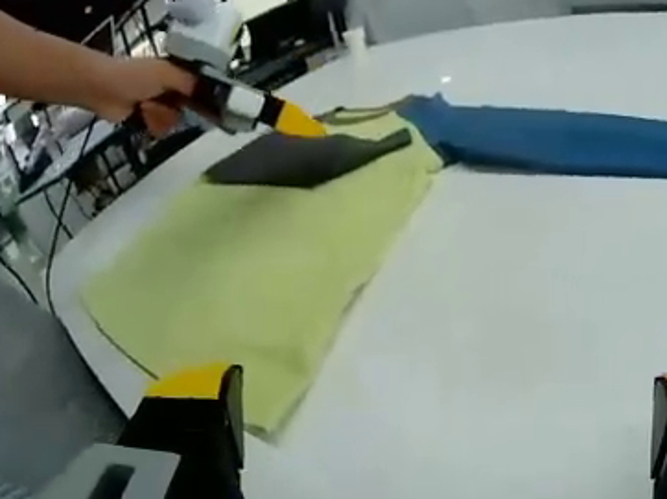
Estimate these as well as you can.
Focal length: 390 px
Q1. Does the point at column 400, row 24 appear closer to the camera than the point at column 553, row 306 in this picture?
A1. Nope.

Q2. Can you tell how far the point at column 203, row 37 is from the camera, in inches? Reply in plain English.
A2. The depth at the point at column 203, row 37 is 11.9 inches.

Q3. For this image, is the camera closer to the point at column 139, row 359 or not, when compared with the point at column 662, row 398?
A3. Nope.

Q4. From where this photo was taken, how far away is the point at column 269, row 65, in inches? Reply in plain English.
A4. The camera sees the point at column 269, row 65 at a depth of 91.6 inches.

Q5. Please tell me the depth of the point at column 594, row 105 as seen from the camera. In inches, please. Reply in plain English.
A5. The point at column 594, row 105 lies at roughly 11.9 inches from the camera.

